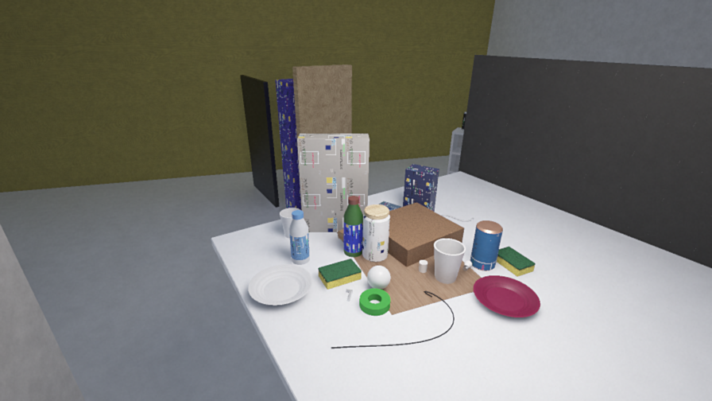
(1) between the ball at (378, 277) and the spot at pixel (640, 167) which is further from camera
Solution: spot at pixel (640, 167)
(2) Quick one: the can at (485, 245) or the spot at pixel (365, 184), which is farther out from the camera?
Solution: spot at pixel (365, 184)
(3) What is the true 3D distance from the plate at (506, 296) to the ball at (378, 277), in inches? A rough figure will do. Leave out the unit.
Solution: 12
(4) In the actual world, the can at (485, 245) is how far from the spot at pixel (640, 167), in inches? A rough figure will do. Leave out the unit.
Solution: 22
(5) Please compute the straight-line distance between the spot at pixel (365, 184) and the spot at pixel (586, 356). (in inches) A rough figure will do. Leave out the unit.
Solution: 26
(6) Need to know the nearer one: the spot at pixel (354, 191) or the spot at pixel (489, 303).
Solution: spot at pixel (489, 303)
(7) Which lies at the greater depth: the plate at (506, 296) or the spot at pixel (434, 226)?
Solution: spot at pixel (434, 226)
